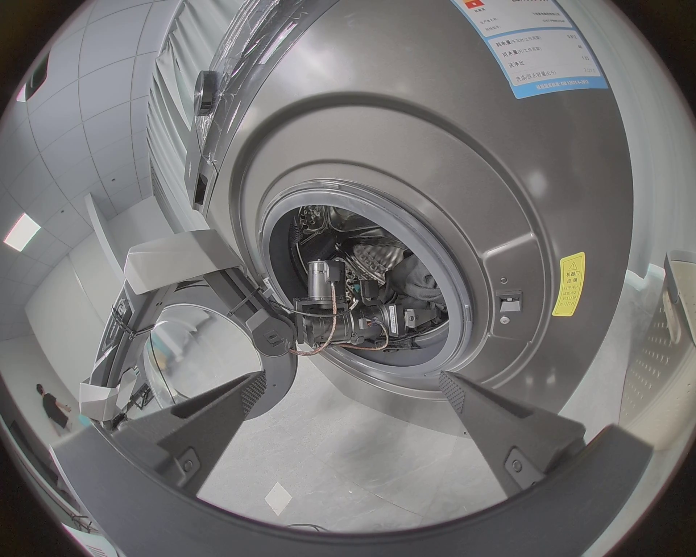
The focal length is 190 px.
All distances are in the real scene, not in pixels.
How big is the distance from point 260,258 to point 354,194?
242 mm

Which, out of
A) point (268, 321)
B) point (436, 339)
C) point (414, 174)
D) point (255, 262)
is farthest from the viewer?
point (255, 262)

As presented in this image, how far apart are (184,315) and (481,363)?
1.711 feet

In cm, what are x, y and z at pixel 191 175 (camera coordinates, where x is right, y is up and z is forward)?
(-30.6, 20.1, 27.2)

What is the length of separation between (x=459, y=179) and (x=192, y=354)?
0.553 meters

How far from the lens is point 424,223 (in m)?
0.134

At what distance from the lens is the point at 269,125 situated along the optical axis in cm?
13.9

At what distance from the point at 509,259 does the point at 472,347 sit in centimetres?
11.2

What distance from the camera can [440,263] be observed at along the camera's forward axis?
0.466 feet

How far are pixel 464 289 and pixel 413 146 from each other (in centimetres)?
11.6

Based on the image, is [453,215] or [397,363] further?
[397,363]

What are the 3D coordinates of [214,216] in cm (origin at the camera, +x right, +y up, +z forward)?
(-27.1, 12.5, 32.2)

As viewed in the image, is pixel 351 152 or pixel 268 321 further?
pixel 268 321

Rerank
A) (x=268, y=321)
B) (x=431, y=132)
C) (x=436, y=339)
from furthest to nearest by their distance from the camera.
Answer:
(x=436, y=339) → (x=268, y=321) → (x=431, y=132)

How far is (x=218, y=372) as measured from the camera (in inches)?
14.64

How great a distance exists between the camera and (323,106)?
0.357 feet

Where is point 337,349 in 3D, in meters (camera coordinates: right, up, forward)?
(-0.023, -0.154, 0.392)

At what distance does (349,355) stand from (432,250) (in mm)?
301

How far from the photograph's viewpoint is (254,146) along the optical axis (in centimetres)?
16.5

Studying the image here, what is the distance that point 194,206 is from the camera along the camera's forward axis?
1.087 ft

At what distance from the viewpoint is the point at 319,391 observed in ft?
2.395

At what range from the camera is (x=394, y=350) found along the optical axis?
13.21 inches

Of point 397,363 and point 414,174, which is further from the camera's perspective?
point 397,363
